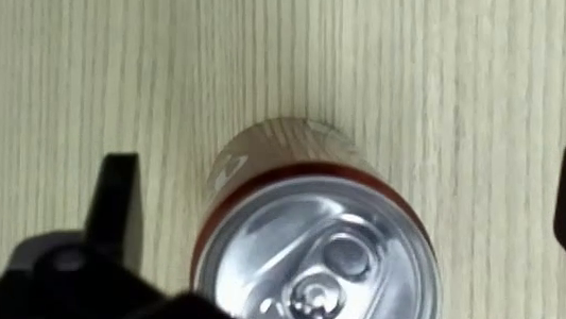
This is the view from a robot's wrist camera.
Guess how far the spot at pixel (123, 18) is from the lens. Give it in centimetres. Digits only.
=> 27.1
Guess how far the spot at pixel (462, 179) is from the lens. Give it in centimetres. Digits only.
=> 28.7
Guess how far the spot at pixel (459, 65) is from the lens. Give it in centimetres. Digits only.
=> 28.2
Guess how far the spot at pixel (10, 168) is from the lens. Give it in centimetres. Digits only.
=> 27.6
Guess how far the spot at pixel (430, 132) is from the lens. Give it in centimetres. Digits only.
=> 28.4
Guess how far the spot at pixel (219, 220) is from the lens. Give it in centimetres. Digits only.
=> 17.8
